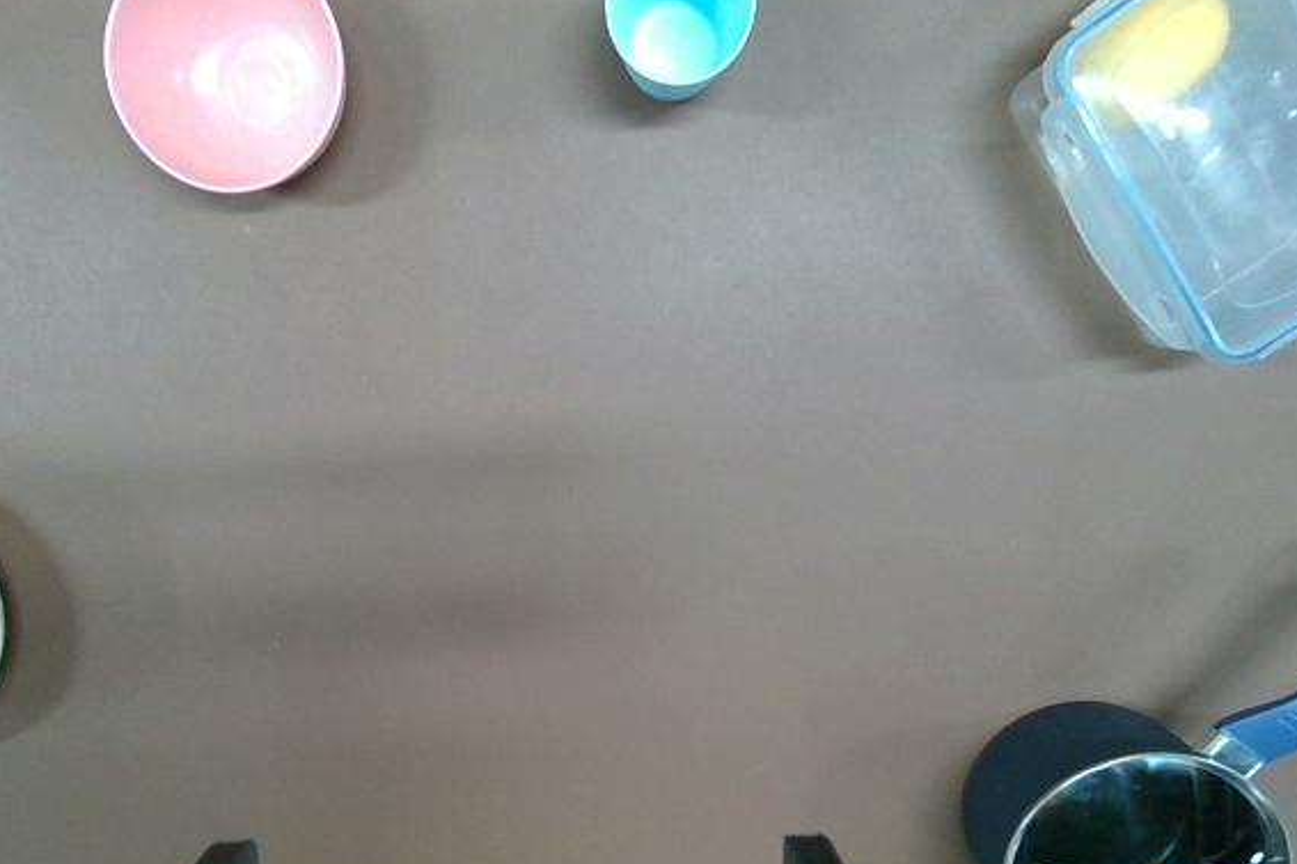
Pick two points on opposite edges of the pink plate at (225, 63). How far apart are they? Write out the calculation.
Actual size ≈ 13.8 cm
Edges: (108, 82), (344, 82)
Size in the image = 344 − 108 = 236 px
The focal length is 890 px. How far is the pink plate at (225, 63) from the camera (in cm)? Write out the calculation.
Distance from the camera = focal length × actual size ÷ size in the image = 890 × 13.8 ÷ 236 = 52.0 cm
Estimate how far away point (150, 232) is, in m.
0.568
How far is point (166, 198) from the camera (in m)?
0.562
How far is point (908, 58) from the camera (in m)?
0.519
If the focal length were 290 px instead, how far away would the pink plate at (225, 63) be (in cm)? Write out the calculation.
Distance from the camera = focal length × actual size ÷ size in the image = 290 × 13.8 ÷ 236 = 17.0 cm
